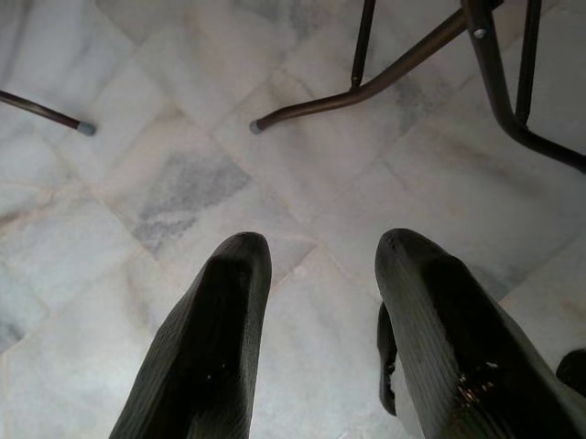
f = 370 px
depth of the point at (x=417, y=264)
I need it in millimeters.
76 millimeters
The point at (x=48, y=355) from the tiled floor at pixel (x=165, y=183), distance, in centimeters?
41.1 centimeters
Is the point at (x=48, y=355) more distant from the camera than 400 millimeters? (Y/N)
Y
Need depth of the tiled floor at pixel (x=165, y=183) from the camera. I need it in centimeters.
76.7 centimeters
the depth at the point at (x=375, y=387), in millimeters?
636 millimeters
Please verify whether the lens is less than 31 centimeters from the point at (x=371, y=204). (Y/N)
N
